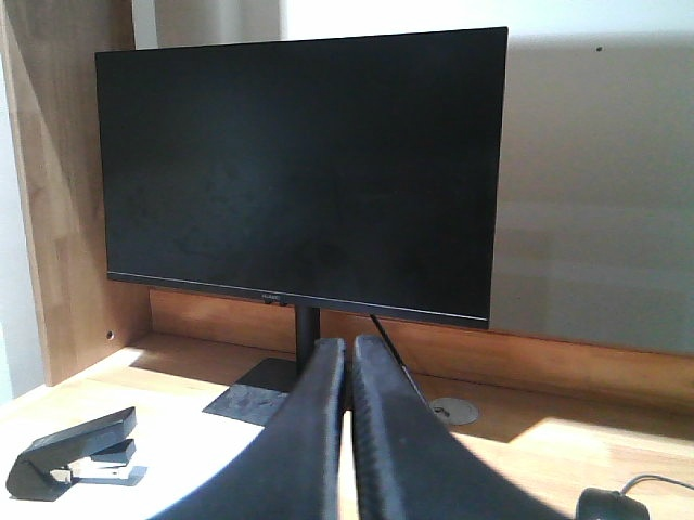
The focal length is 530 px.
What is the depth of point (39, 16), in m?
0.710
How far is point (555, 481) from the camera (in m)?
0.575
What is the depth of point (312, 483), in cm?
6.4
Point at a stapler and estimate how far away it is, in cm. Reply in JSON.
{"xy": [77, 453], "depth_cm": 54.0}
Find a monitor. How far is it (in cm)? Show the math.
Location: (304, 173)
Edges: (286, 302), (301, 41)
Span in pixels = sqrt((301 - 286)^2 + (302 - 41)^2) = 261 px
True span ≈ 31.1 cm
Distance = focal length * true span / span in pixels = 530 * 31.1 / 261 = 63.2 cm
